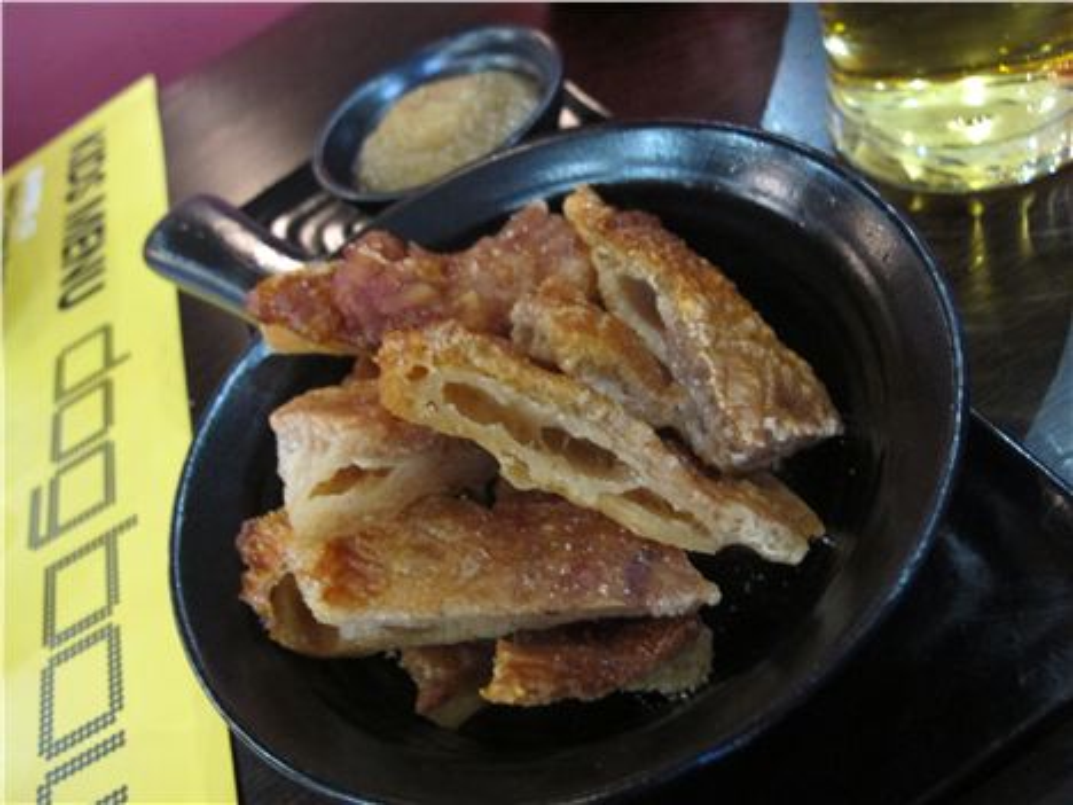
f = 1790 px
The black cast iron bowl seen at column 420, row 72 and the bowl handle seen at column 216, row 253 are 94 millimeters apart.
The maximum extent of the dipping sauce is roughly 49 millimeters.
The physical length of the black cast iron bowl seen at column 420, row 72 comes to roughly 67 millimeters.
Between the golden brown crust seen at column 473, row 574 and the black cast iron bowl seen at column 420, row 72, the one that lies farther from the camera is the black cast iron bowl.
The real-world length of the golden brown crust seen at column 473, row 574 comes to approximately 79 millimeters.
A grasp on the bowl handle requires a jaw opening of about 21 millimeters.
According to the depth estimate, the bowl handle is 389 millimeters from the camera.
